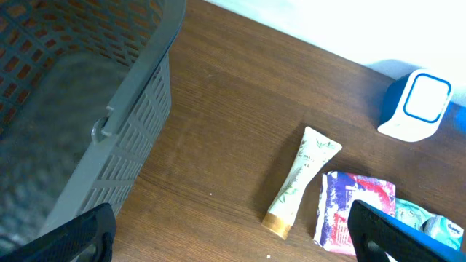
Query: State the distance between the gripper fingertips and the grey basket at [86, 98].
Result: 433 mm
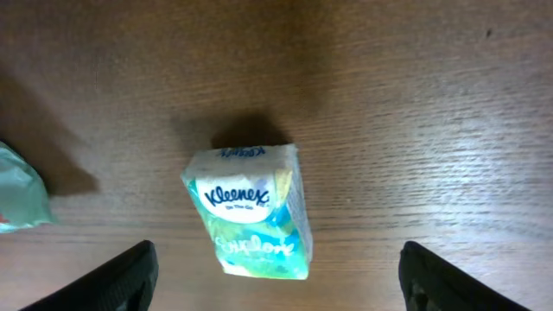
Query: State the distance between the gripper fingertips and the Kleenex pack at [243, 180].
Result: 33 mm
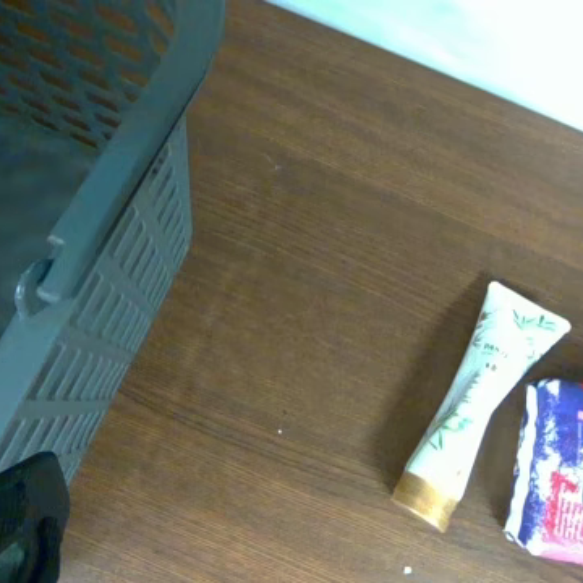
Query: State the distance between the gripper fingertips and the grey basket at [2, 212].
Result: 436 mm
